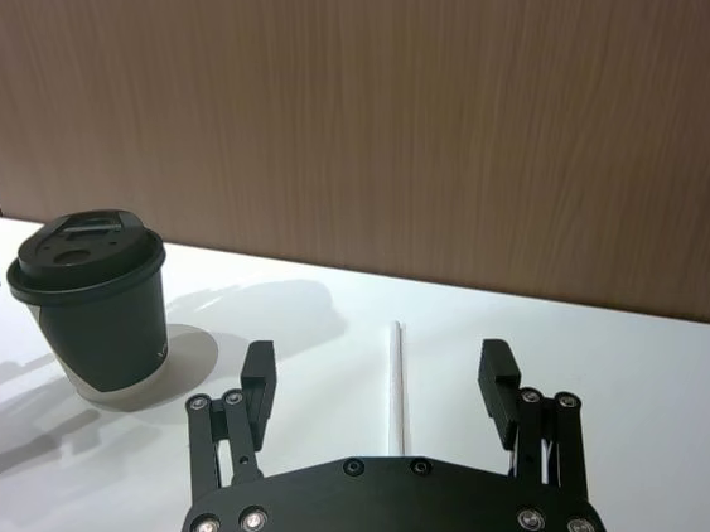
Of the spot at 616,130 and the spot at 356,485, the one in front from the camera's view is the spot at 356,485.
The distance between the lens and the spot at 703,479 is 0.287m.
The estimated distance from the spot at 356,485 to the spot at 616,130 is 0.335m.
